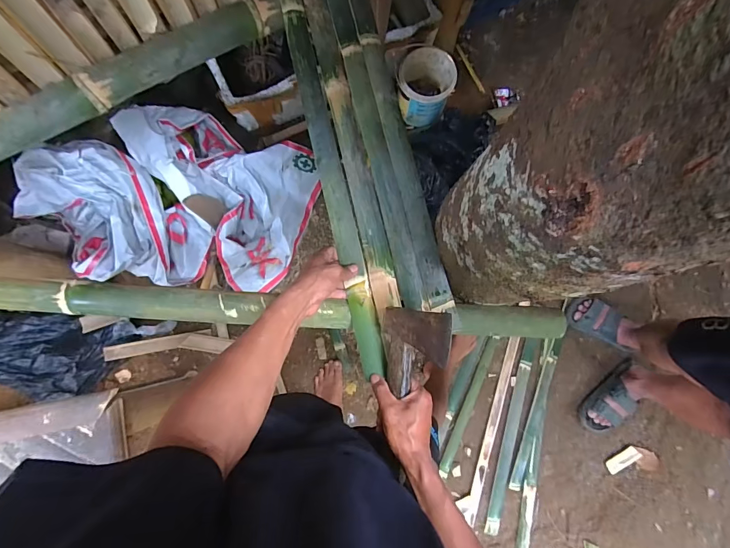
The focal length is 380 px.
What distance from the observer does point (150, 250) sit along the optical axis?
1.128 meters

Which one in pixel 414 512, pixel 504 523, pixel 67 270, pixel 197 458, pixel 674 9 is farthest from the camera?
pixel 504 523

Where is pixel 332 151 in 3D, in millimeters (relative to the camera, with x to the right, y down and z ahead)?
(-54, -205, 633)

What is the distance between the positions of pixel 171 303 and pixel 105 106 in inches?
15.13

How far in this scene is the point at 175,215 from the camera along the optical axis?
3.873ft

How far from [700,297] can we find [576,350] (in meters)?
0.500

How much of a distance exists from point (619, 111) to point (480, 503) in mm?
1290

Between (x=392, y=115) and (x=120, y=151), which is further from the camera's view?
(x=120, y=151)

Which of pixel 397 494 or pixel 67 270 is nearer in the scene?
pixel 397 494

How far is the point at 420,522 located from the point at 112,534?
27.4 cm

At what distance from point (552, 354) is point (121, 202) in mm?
1420

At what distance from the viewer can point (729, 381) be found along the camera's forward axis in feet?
2.473

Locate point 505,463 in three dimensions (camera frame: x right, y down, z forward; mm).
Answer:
(446, 599, 1202)

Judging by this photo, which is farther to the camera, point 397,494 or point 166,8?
point 166,8

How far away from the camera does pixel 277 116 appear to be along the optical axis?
1271 millimetres

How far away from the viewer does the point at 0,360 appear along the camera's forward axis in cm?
113.5

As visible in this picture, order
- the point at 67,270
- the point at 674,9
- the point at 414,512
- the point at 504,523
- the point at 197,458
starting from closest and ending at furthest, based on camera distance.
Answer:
the point at 674,9
the point at 197,458
the point at 414,512
the point at 67,270
the point at 504,523

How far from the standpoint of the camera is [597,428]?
47.72 inches

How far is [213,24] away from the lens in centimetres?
68.6

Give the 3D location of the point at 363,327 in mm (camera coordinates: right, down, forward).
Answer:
(-2, 81, 574)

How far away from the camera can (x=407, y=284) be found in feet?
1.935

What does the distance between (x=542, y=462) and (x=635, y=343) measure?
0.476 m

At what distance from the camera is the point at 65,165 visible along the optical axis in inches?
41.58
